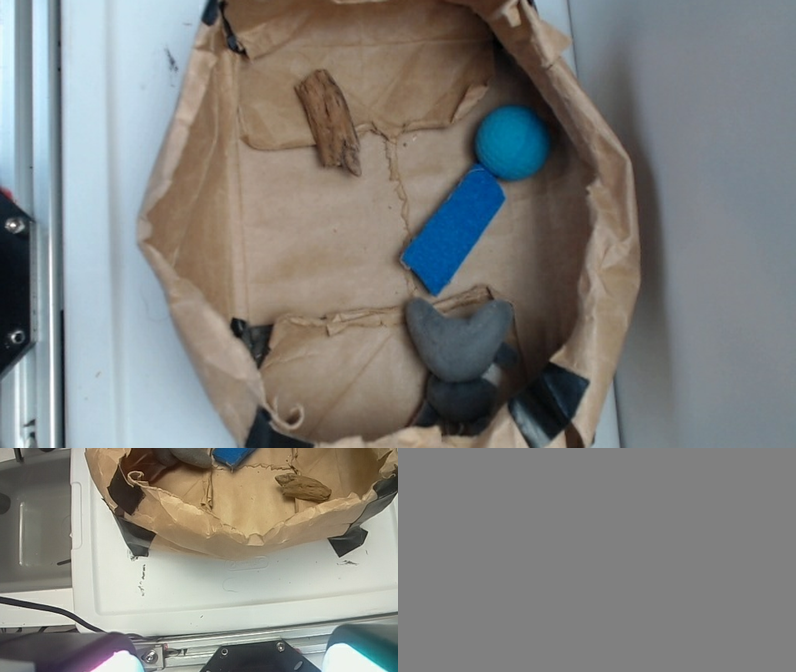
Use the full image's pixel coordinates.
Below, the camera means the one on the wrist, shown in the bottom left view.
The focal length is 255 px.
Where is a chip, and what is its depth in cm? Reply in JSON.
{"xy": [303, 487], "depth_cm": 28.8}
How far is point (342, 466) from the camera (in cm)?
28.3
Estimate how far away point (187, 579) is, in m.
0.31
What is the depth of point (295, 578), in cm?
30.4
